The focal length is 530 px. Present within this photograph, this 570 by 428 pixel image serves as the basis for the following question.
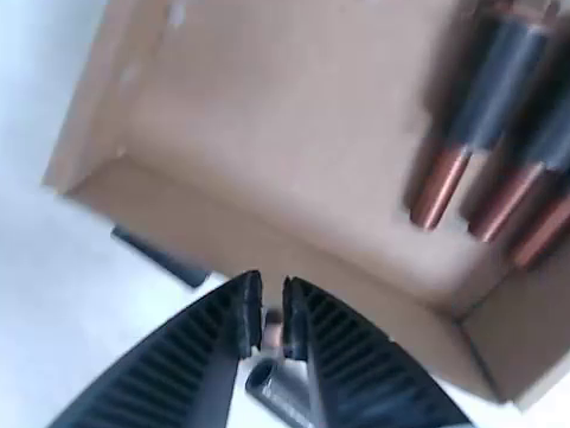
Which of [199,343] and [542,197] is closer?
[199,343]

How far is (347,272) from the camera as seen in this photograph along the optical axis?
0.625 ft

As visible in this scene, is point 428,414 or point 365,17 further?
point 365,17

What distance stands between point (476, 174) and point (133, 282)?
0.415ft

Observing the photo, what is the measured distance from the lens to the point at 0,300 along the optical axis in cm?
19.9

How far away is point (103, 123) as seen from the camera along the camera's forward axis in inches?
6.13

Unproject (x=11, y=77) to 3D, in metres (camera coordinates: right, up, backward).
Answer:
(-0.083, 0.041, -0.164)

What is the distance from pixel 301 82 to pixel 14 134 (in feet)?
0.30

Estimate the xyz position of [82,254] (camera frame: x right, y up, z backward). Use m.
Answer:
(-0.072, -0.014, -0.190)

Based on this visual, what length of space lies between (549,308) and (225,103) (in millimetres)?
120

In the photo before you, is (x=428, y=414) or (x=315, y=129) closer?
(x=428, y=414)

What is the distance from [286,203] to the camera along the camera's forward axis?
18.4 centimetres

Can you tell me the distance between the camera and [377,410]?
88mm

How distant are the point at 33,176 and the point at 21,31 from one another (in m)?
0.05

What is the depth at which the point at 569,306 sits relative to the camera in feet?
0.52

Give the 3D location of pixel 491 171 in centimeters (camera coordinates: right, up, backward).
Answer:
(6.8, 1.4, -17.6)

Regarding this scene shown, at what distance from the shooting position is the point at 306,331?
0.12 metres

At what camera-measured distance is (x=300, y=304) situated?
121 mm

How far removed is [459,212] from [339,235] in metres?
0.04

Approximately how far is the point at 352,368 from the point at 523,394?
0.278ft

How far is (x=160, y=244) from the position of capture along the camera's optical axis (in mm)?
158
